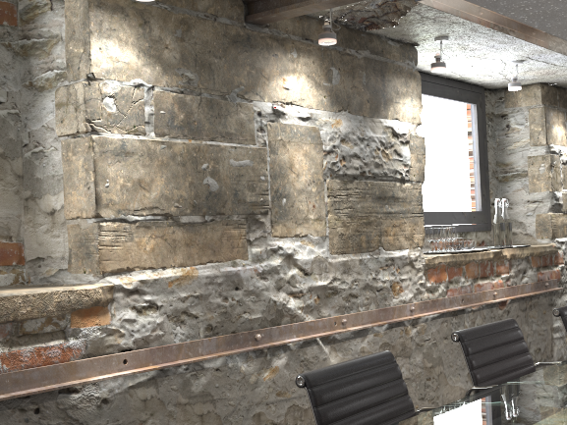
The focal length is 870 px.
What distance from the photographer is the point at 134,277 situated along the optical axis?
294 cm

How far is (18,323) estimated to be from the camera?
8.47 ft

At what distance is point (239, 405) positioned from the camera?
10.7 feet

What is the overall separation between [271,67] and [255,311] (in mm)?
989

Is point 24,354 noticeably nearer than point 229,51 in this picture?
Yes

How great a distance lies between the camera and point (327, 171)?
3.80 meters

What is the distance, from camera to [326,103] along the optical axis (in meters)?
3.82

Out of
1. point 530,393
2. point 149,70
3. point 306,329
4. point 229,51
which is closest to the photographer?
point 530,393

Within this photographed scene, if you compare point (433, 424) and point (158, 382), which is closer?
point (433, 424)

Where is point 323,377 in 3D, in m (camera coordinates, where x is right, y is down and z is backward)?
(0.11, 0.45, -2.35)

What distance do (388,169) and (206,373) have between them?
1.48 meters

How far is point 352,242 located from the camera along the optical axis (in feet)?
12.8

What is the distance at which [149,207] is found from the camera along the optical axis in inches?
118

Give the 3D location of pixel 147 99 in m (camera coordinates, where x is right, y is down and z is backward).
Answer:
(-0.47, -0.39, -3.04)

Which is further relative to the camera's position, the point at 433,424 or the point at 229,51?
the point at 229,51

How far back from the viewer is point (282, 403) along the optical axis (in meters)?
3.48

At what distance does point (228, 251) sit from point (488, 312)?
6.95 ft

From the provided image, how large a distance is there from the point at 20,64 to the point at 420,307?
221 cm

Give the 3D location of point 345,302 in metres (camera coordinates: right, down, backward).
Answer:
(0.27, 0.40, -3.83)

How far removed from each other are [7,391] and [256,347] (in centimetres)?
102

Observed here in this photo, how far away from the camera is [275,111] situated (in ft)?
11.6

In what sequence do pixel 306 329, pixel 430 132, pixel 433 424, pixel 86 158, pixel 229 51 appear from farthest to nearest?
pixel 430 132
pixel 306 329
pixel 229 51
pixel 86 158
pixel 433 424

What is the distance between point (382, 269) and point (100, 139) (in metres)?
1.69
